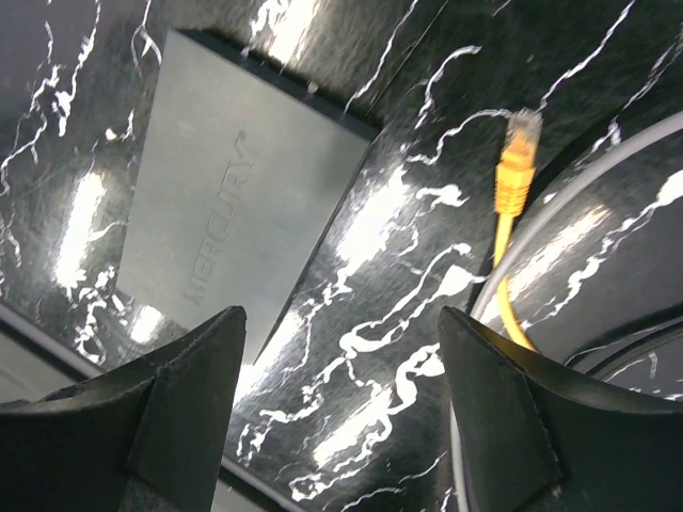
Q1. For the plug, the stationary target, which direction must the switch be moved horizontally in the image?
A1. right

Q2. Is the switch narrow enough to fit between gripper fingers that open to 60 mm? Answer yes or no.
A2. No

